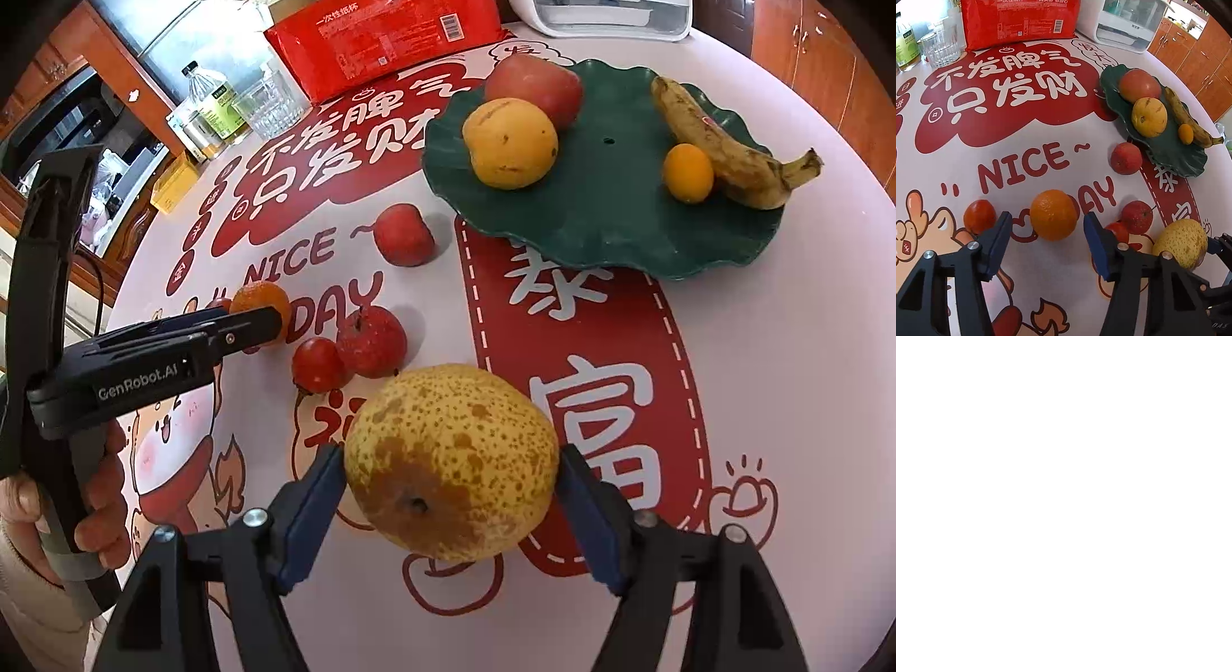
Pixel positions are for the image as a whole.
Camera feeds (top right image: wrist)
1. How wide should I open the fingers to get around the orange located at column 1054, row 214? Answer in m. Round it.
0.04
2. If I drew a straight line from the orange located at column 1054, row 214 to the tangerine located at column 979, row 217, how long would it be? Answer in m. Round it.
0.06
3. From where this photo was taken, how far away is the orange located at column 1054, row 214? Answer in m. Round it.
0.11
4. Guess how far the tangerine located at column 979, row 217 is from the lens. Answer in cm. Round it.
11
